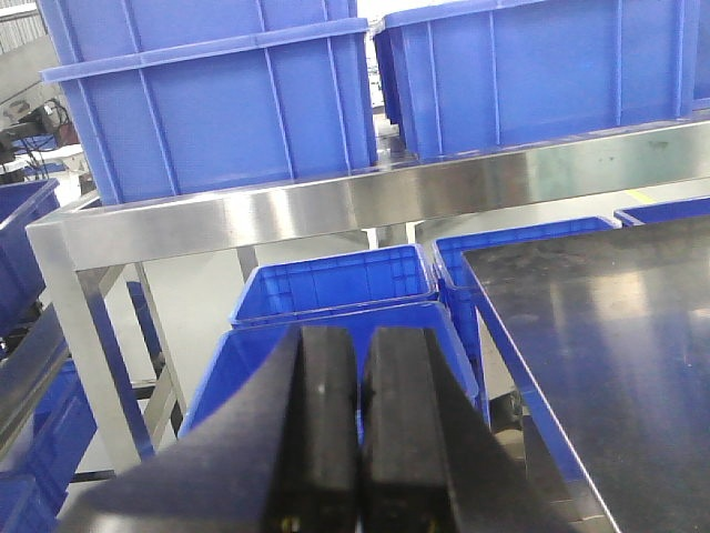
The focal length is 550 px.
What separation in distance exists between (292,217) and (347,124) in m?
0.120

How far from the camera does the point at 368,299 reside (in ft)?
4.545

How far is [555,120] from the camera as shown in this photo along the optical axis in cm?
62.1

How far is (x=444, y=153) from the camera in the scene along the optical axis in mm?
628

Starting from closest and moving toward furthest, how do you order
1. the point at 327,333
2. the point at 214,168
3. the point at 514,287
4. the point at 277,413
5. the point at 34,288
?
the point at 277,413 → the point at 327,333 → the point at 514,287 → the point at 214,168 → the point at 34,288

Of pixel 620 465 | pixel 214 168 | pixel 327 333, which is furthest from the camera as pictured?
pixel 214 168

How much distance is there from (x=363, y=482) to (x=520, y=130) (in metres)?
0.599

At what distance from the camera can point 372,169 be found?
0.591 meters

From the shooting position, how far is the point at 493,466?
7.5 cm

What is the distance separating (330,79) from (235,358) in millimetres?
611

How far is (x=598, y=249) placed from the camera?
1.813ft

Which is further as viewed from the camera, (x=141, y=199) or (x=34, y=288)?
(x=34, y=288)

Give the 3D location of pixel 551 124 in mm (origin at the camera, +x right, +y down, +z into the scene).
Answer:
(236, -132, 623)

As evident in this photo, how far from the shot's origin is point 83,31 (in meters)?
0.571

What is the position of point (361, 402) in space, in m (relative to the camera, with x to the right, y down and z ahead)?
(0.003, 0.029, 0.098)

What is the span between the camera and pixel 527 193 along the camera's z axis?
572 mm

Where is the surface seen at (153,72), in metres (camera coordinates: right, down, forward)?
(-0.199, -0.178, 0.581)

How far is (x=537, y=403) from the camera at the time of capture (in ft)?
1.190

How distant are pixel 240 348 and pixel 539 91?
69.8 centimetres

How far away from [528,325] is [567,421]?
0.115 metres

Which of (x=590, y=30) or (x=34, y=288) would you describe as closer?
(x=590, y=30)

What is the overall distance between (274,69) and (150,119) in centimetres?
14.6

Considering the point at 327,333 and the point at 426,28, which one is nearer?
the point at 327,333
